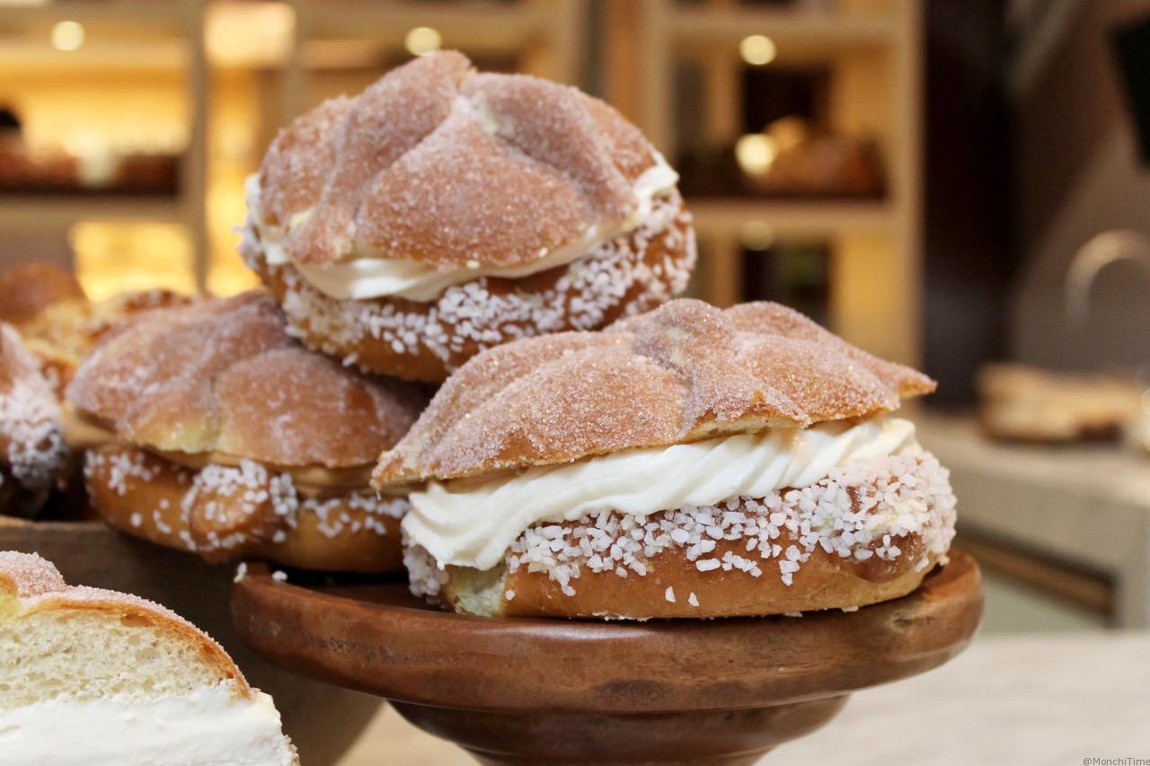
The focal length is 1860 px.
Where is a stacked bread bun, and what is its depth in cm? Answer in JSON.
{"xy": [673, 475], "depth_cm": 38.1}
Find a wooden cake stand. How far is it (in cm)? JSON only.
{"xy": [606, 666], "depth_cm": 37.4}
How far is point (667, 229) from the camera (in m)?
0.480
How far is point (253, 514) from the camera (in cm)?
43.9
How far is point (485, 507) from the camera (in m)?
0.399
